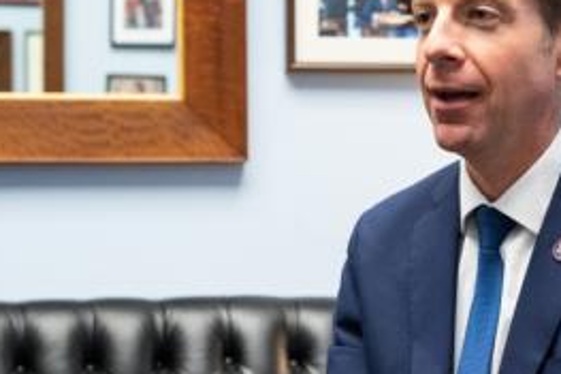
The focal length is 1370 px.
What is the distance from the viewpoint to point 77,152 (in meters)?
3.46

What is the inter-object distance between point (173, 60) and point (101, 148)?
0.31 m

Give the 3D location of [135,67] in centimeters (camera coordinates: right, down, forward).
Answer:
(-38, -31, 356)

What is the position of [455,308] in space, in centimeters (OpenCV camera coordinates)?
(26, 18, 203)

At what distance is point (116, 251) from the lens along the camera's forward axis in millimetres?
3536

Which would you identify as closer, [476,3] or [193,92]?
[476,3]

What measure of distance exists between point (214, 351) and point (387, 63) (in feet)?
3.17

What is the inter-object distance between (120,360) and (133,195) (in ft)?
1.69

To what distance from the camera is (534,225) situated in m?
2.00

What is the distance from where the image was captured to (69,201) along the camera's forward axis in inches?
138

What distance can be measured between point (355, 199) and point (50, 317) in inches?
37.0

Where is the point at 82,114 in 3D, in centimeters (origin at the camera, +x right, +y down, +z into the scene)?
(-51, -19, 347)

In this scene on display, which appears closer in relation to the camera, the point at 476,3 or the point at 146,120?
the point at 476,3

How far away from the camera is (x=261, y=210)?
3648 mm

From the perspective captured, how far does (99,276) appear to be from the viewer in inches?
139

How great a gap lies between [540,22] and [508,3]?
60 mm

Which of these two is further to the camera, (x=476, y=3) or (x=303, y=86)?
(x=303, y=86)

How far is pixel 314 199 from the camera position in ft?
12.1

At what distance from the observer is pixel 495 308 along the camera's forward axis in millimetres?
1973

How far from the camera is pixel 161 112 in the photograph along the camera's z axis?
353 centimetres

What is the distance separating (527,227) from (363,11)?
1.78m
